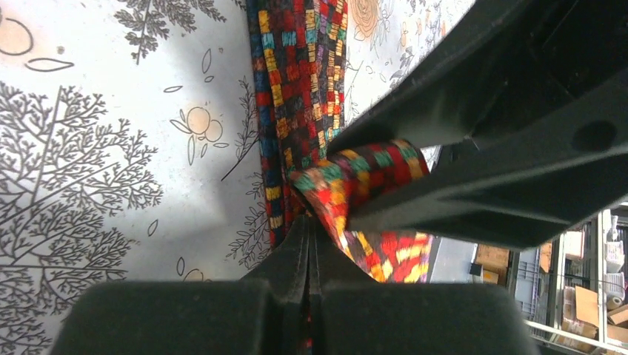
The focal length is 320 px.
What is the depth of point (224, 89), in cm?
12.4
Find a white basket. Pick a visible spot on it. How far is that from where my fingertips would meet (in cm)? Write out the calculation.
Where the fingertips would meet: pixel (310, 221), depth ≈ 14.9 cm
White basket: pixel (613, 247), depth ≈ 305.4 cm
Forward = object depth - fingertip depth = 305.4 - 14.9 = 290.5 cm
Right of the fingertips ≈ 288.9 cm
Down from the fingertips ≈ 62.6 cm
Distance = sqrt(forward^2 + right^2 + down^2) = sqrt(290.5^2 + 288.9^2 + 62.6^2) = 414.5 cm
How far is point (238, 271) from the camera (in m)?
0.140
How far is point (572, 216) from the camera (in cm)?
11.0
